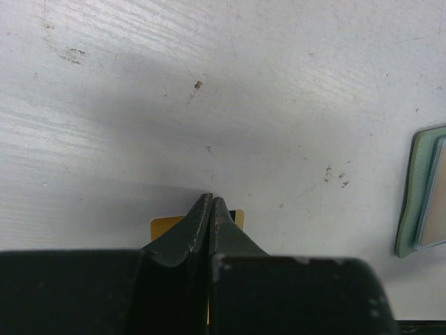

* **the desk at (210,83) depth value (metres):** 0.130
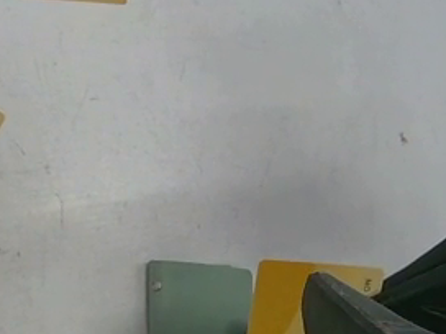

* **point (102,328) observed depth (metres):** 0.363
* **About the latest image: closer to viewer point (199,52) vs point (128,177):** point (128,177)
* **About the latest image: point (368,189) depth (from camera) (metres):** 0.574
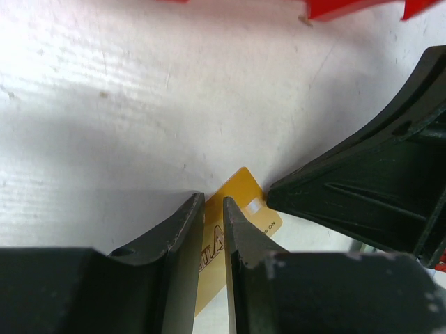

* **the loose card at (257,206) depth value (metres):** 0.173
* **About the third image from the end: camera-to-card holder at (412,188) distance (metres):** 0.189
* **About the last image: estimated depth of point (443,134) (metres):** 0.116
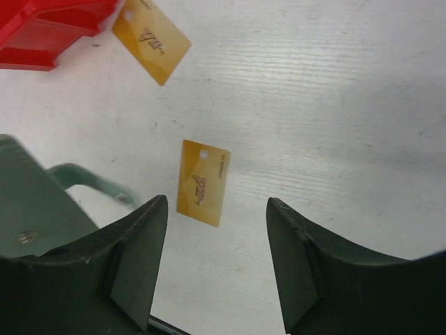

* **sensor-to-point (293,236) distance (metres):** 0.093
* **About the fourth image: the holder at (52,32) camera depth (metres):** 0.266
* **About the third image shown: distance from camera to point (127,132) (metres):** 0.128
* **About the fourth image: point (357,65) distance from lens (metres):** 0.201
